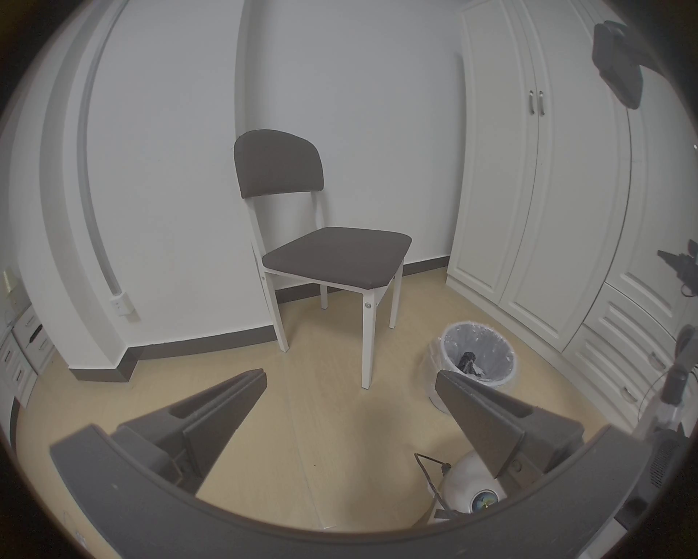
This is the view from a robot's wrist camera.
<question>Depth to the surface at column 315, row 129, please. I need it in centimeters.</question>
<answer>70.6</answer>
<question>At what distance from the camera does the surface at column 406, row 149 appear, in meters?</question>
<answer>0.885</answer>
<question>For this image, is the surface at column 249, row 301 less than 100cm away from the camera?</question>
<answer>yep</answer>
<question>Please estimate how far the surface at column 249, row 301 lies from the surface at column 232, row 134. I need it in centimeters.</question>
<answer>58.3</answer>
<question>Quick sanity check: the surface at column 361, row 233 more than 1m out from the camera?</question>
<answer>nope</answer>
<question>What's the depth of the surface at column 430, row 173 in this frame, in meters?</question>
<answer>1.001</answer>
